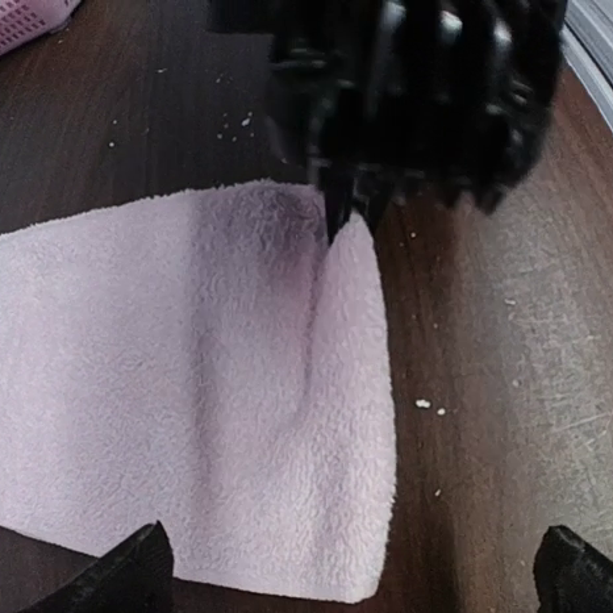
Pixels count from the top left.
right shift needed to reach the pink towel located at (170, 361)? No
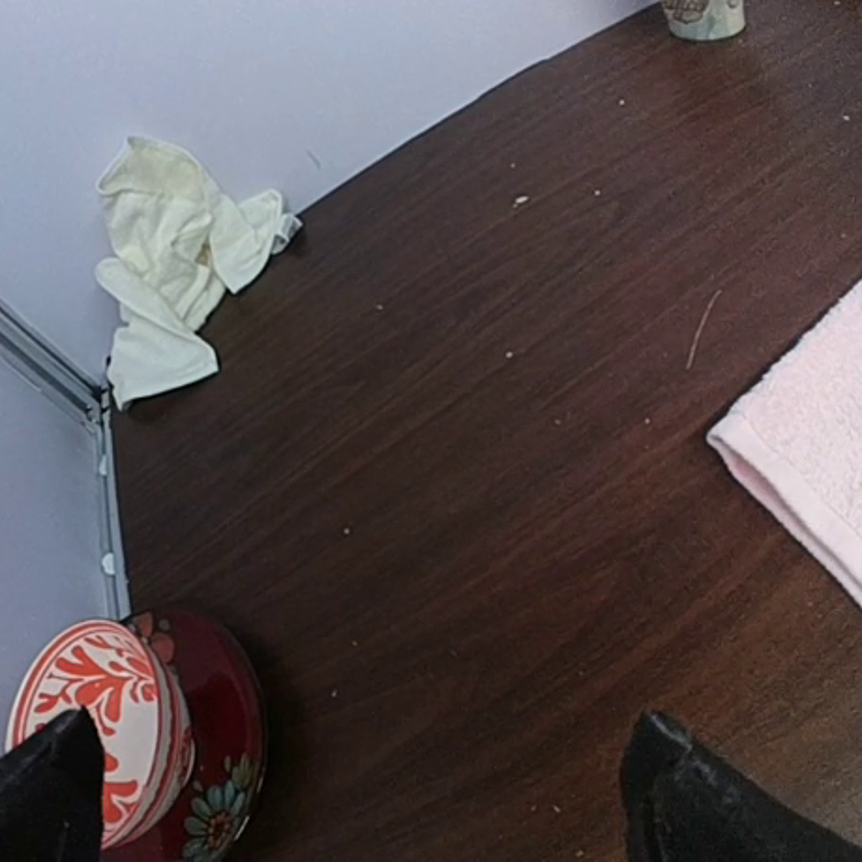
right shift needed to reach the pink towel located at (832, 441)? Yes
